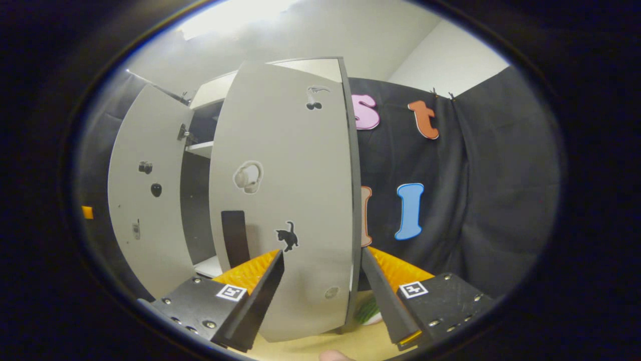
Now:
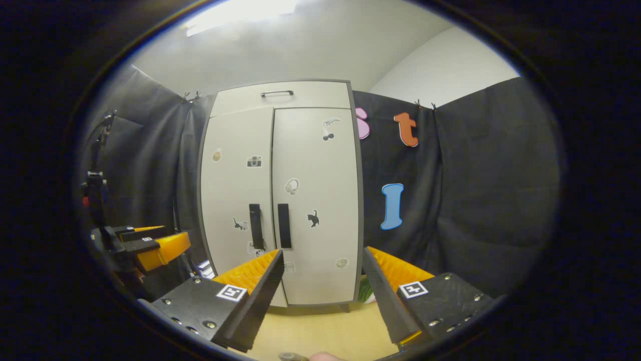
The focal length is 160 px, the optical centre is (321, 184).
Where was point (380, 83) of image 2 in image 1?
[396, 74]
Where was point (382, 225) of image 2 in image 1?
[397, 235]
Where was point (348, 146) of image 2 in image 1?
[340, 124]
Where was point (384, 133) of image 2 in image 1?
[397, 123]
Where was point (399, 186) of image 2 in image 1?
[419, 187]
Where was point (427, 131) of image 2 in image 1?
[448, 123]
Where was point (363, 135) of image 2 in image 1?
[371, 125]
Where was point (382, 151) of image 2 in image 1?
[397, 144]
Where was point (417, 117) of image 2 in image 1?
[435, 107]
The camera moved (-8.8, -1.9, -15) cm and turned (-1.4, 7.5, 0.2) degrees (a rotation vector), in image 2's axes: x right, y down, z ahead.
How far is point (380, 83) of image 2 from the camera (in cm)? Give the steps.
In image 1: (396, 74)
Lens distortion: too large to triangulate
Depth by eye ~ 187.2 cm
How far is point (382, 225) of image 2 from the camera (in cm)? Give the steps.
In image 1: (397, 235)
Lens distortion: too large to triangulate
Depth by eye ~ 89.1 cm
